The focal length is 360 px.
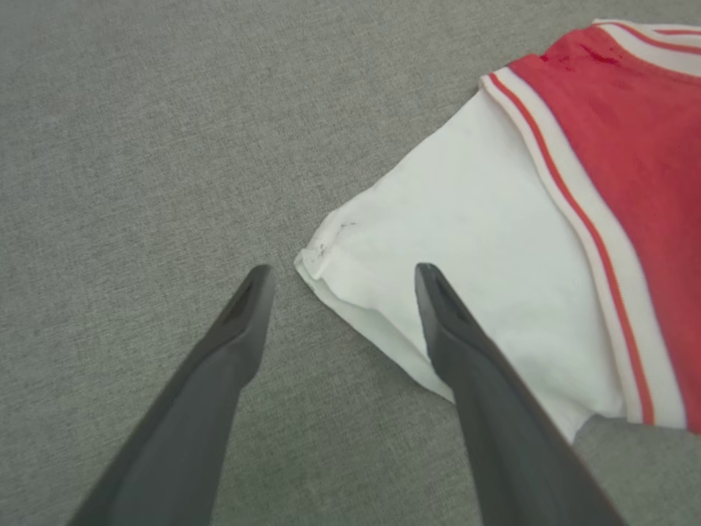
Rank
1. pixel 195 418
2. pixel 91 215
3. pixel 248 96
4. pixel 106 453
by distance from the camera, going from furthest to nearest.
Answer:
pixel 248 96
pixel 91 215
pixel 106 453
pixel 195 418

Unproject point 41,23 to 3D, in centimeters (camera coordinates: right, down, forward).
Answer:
(-17.3, -13.4, 17.7)

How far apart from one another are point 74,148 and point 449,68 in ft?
0.607

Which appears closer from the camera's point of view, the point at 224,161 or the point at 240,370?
the point at 240,370

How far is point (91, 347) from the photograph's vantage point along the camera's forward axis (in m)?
0.132

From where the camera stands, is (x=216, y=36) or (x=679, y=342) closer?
(x=679, y=342)

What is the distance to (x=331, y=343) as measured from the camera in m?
0.139

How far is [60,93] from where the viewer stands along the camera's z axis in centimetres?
16.1

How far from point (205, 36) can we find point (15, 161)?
0.362 ft

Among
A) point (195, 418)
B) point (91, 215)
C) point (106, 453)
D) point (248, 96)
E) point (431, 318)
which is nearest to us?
point (195, 418)

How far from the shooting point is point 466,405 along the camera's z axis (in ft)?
0.246

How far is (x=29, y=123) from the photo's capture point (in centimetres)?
15.5

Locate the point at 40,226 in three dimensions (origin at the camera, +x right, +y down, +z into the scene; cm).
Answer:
(-13.3, -1.6, 14.2)

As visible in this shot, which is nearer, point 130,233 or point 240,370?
point 240,370

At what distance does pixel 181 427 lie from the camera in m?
0.060

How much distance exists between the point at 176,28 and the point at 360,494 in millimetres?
234

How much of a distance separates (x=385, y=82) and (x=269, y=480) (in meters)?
0.180

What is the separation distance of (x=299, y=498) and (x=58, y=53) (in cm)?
24.1

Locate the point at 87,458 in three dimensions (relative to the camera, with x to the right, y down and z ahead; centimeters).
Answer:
(-9.6, 7.2, 12.3)

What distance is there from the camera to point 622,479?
141mm

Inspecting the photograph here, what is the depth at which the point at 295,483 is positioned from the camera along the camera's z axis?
129mm

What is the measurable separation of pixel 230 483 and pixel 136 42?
0.699 ft

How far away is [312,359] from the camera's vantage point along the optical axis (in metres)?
0.138
